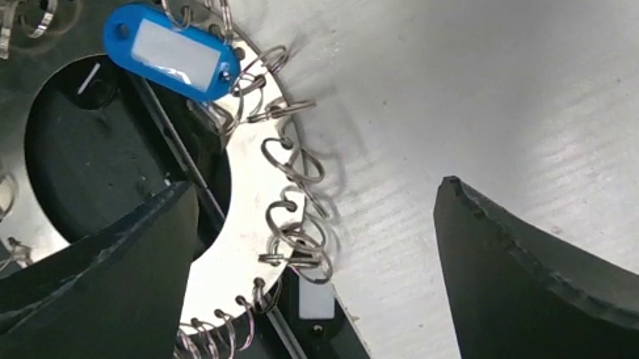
Q: Keeping the camera still, which direction would the blue oval plastic key tag have to move to be centred left-to-right in the image? Answer left or right.
A: right
Q: Does the blue oval plastic key tag span more than 10 mm in width? True or false?
A: true
